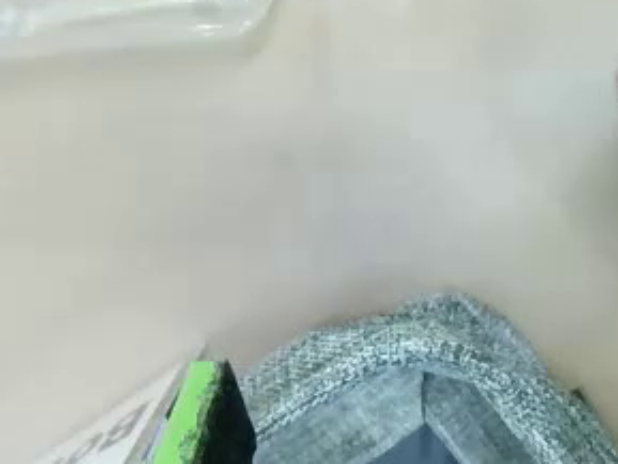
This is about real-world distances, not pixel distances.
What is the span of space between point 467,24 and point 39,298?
194mm

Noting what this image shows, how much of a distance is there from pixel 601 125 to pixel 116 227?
0.582 ft

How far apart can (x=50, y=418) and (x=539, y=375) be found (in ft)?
0.666

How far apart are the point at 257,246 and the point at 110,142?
0.072 meters

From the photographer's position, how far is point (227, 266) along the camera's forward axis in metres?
0.274

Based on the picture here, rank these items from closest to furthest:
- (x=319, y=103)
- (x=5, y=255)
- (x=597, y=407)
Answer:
1. (x=597, y=407)
2. (x=319, y=103)
3. (x=5, y=255)

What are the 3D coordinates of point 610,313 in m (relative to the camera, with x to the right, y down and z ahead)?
(0.096, 0.028, 0.235)

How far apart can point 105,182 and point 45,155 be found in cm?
3.1

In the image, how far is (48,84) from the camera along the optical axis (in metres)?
0.296

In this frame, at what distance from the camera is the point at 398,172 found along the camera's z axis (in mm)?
255

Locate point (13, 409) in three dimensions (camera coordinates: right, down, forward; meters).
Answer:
(-0.124, 0.075, 0.304)

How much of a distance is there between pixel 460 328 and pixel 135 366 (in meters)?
0.147

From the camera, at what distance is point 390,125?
0.256 metres

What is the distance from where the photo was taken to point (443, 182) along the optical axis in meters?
0.250

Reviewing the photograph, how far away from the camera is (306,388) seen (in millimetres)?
188

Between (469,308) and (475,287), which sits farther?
(475,287)

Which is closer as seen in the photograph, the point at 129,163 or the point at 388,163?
the point at 388,163

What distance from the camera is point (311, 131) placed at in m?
0.264

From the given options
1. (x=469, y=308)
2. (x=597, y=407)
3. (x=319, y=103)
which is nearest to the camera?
(x=469, y=308)

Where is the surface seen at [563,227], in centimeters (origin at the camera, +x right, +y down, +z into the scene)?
(8.1, -0.1, 23.9)

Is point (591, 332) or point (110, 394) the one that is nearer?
point (591, 332)

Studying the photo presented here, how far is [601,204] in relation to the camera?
235 mm

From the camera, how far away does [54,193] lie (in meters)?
0.295
